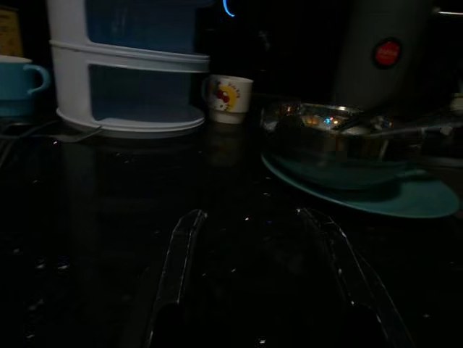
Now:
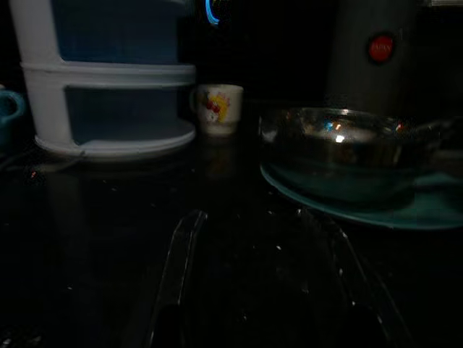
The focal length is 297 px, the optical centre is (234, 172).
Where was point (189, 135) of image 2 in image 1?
[199, 121]
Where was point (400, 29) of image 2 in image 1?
[407, 37]
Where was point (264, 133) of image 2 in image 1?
[266, 124]
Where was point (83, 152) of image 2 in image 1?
[100, 127]
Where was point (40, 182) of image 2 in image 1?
[59, 150]
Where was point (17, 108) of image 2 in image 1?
[42, 81]
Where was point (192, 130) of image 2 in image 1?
[202, 117]
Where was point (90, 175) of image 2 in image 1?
[105, 148]
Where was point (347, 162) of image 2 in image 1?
[339, 153]
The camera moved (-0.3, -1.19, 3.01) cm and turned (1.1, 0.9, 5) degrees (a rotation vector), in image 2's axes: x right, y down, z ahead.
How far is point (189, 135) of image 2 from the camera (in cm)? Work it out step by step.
Match in image 1: (199, 121)
Lens distortion: small
Corrected for the turn = (199, 121) rotated by (-1.1, -0.9, -5) degrees = (190, 130)
Parallax in y = 130 − 135 = -5 px, too small to triangulate
Depth ≈ 46.3 cm
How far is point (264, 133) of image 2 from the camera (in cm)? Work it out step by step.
Match in image 1: (266, 124)
Lens distortion: small
Corrected for the turn = (266, 124) rotated by (-1.1, -0.9, -5) degrees = (257, 128)
Parallax in x = 257 − 264 = -7 px, too small to triangulate
Depth ≈ 30.3 cm
